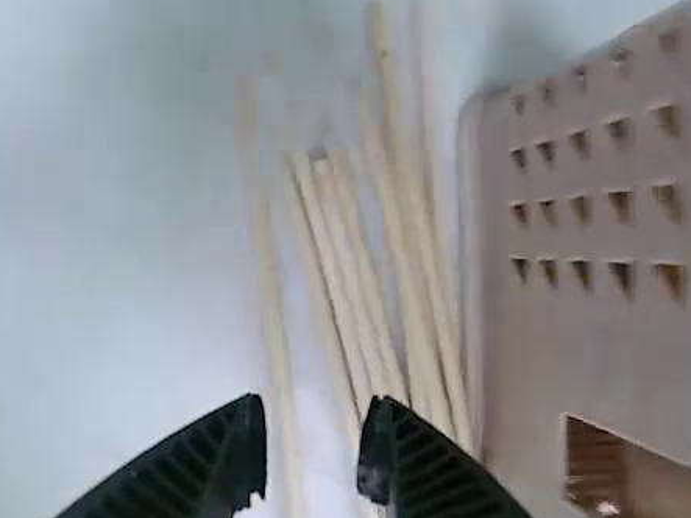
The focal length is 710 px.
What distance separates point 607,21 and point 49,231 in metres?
0.207

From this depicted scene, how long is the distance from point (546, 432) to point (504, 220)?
0.065 metres

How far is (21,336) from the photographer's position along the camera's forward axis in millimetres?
212

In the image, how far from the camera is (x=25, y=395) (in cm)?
21.3

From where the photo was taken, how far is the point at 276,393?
23.4 centimetres

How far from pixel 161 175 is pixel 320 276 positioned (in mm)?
62

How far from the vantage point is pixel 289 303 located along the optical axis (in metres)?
0.234

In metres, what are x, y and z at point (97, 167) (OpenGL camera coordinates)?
(-0.078, 0.029, -0.217)

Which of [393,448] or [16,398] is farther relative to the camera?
[16,398]

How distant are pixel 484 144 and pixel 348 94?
0.156ft

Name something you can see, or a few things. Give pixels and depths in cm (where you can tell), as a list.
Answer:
- basket [627,315]
- wooden chopsticks [384,300]: 24.3 cm

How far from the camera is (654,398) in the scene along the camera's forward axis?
159 millimetres

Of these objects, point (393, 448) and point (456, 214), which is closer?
point (393, 448)

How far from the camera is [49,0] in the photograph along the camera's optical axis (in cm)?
21.3

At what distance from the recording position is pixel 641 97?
6.32 inches

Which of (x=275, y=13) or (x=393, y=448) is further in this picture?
(x=275, y=13)

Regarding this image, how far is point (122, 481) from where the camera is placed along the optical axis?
10.3cm

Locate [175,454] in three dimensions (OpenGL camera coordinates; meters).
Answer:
(-0.028, -0.032, -0.113)
